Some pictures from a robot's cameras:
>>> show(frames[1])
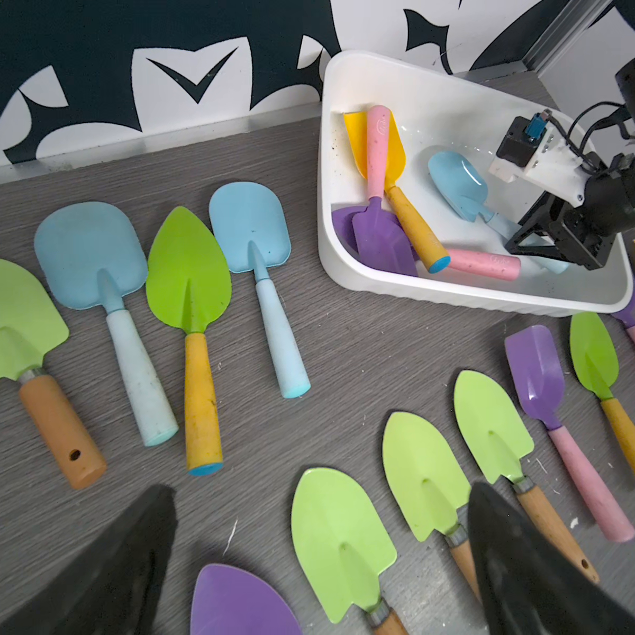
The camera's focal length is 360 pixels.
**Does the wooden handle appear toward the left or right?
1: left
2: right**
1: left

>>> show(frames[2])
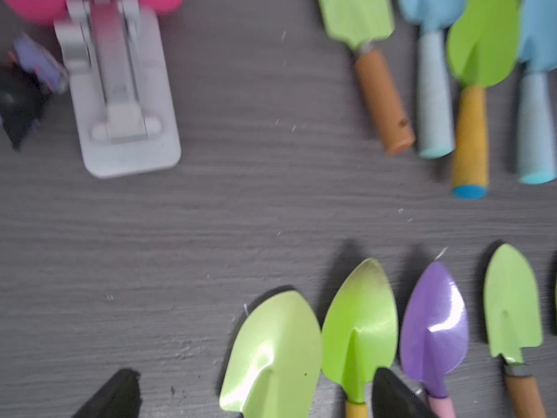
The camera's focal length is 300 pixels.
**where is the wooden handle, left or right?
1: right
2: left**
1: right

